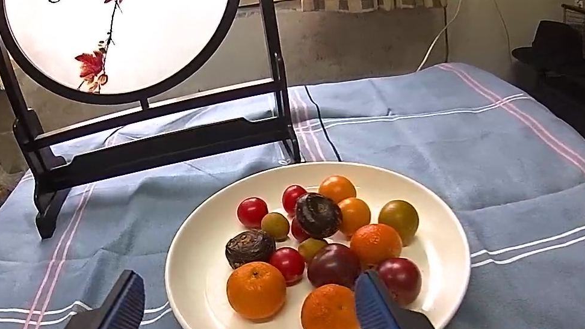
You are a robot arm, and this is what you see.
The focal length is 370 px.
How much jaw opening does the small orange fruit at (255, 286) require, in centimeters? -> 4
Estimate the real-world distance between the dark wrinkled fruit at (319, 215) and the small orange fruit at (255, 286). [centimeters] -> 8
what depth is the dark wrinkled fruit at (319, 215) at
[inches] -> 12
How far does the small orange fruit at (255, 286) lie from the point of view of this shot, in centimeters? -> 26
